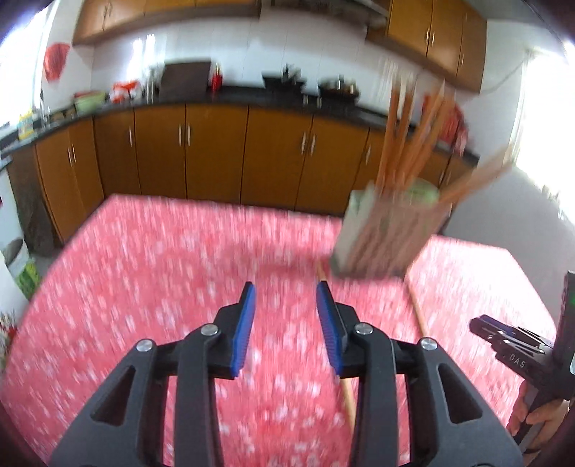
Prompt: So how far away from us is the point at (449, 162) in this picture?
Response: 1.37 m

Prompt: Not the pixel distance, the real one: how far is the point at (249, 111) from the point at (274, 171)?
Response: 0.42 m

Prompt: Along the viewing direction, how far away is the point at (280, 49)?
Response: 1.28 m

